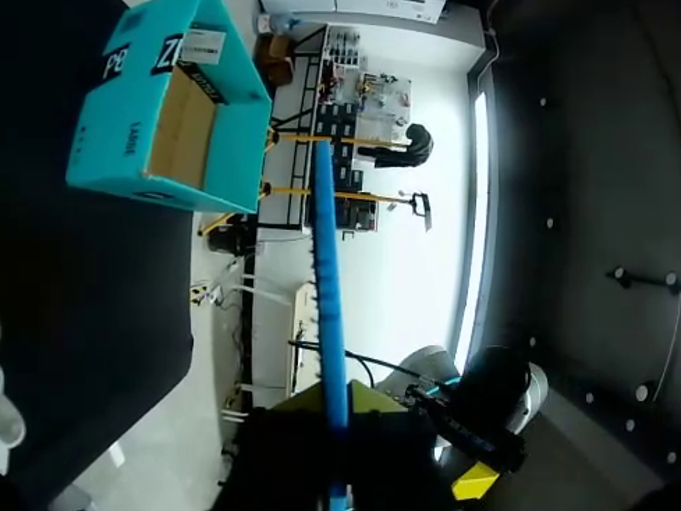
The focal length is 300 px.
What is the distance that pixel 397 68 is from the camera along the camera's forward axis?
122.55 inches

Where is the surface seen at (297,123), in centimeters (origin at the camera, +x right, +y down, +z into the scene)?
(-46.5, -145.9, 297.3)

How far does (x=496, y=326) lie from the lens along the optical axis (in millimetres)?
2979

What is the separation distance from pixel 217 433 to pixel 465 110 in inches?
184.34

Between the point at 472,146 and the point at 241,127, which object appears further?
the point at 472,146

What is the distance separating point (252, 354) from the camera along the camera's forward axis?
3.20 metres

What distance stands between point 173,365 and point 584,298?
126.00 inches

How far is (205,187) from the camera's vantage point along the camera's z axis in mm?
632

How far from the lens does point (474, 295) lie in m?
2.88

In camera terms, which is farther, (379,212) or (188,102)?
(379,212)

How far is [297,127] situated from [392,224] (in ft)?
4.87

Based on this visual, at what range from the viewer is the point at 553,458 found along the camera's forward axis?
182.2cm

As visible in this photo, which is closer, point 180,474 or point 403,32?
point 180,474

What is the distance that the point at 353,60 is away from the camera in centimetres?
287.8

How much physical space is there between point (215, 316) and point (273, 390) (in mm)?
1330

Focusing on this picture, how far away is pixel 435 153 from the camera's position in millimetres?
3138

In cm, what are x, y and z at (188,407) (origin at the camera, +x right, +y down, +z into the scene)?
(-119.8, 117.3, 185.4)
